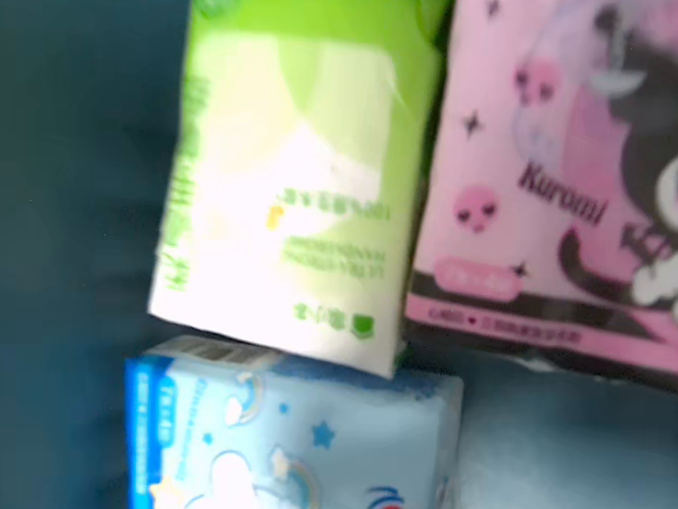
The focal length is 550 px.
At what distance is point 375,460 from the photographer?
0.348 ft

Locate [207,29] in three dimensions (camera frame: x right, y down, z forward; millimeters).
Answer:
(-24, -39, 105)

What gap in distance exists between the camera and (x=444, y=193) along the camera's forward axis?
0.09m

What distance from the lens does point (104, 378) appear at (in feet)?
0.40

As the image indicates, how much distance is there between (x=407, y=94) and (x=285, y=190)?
2.7cm

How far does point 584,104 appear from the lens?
8.5cm

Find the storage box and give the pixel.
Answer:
[15,194]

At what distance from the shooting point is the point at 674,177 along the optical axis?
3.24 inches

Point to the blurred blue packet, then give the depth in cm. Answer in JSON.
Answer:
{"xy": [296, 476], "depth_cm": 11.1}

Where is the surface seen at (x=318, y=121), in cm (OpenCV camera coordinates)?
(-0.4, -2.2, 9.8)

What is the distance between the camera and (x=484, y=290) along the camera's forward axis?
92 mm

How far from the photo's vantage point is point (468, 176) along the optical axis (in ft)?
0.30

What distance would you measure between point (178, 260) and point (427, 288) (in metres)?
0.05

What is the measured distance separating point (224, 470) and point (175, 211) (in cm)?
5.2

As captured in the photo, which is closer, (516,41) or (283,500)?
(516,41)

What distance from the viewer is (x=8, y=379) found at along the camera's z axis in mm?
104

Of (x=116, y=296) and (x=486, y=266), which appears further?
(x=116, y=296)

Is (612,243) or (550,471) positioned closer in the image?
(612,243)

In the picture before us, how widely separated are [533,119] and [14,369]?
0.10m
